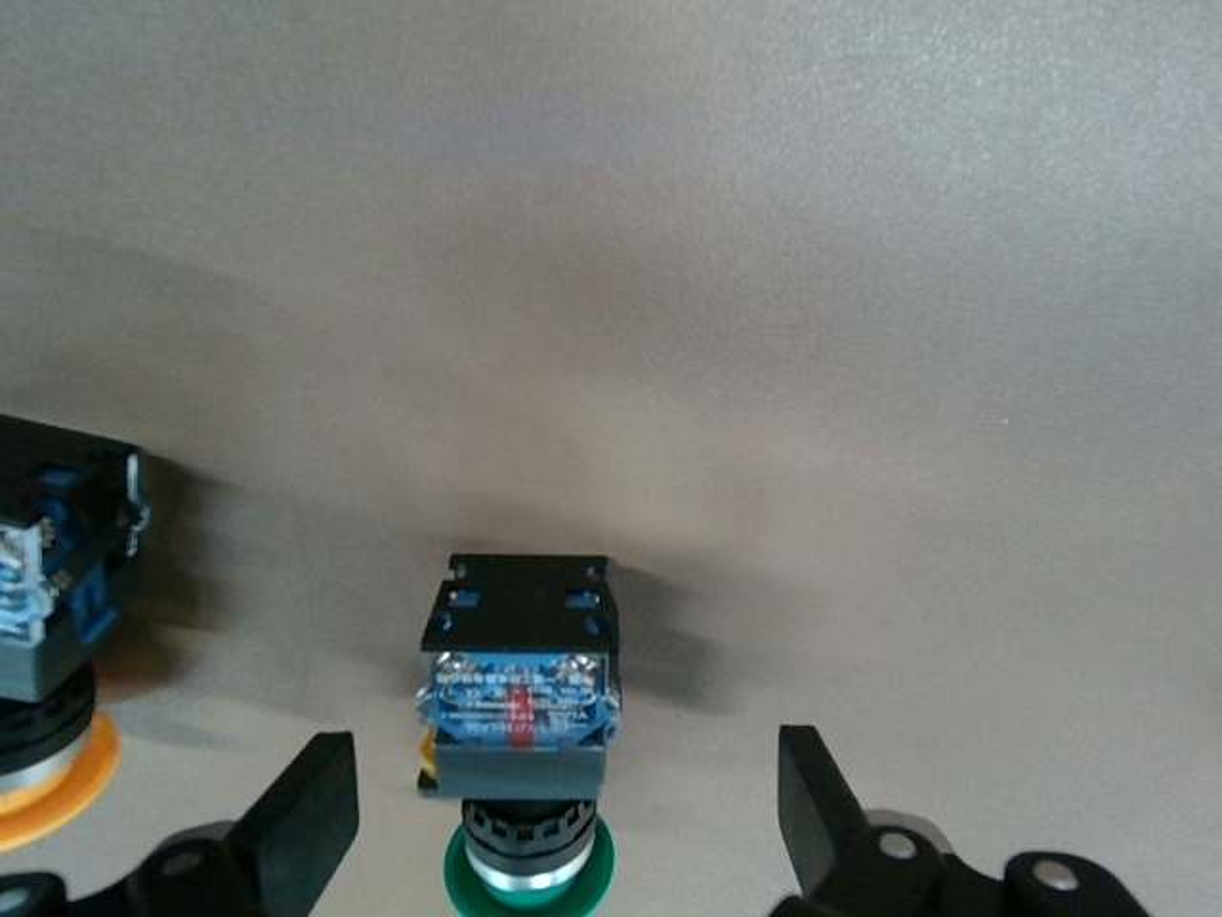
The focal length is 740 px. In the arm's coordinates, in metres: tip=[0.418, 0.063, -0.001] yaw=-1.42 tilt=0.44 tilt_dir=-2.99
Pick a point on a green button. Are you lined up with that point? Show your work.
Green button: at (518, 734)
Going straight down, the gripper lands at: (570, 746)
Error right in the picture ≈ -0.007 m
Error up in the picture ≈ 0.026 m
Picture right, in the arm's axes = (cos(yaw), sin(yaw)) = (cos(-1.42), sin(-1.42)) = (0.150, -0.989)
Picture up, in the arm's axes = (-sin(yaw), cos(yaw)) = (0.989, 0.150)
Move = error right · picture right + error up · picture up = -0.007 · (0.150, -0.989) + 0.026 · (0.989, 0.150) = (0.025, 0.011) m
New position = tip + move = (0.418, 0.063) + (0.025, 0.011) = (0.443, 0.074) m
Length of the move = √(0.025² + 0.011²) = 0.027 m
Lined up (within 0.02 m)? 0.027 ≥ 0.02, so no
